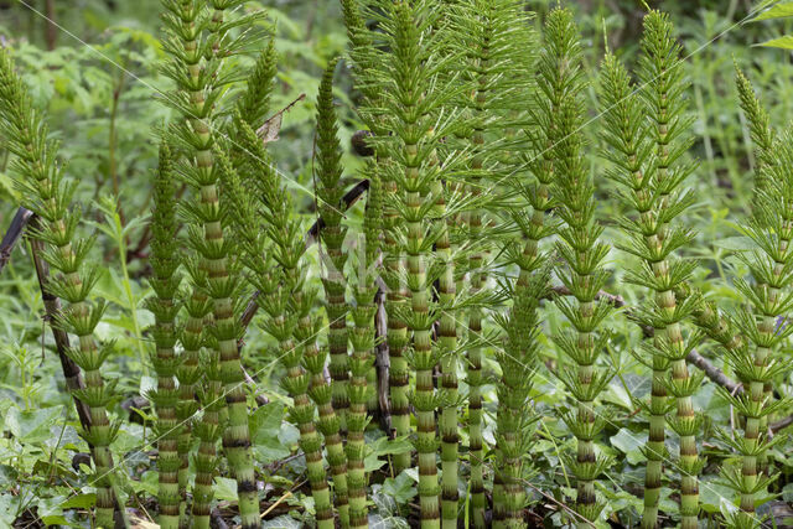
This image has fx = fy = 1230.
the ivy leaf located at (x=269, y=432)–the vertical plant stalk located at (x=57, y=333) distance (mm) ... 248
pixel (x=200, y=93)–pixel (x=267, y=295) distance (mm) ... 184
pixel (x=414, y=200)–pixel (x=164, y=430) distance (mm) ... 314
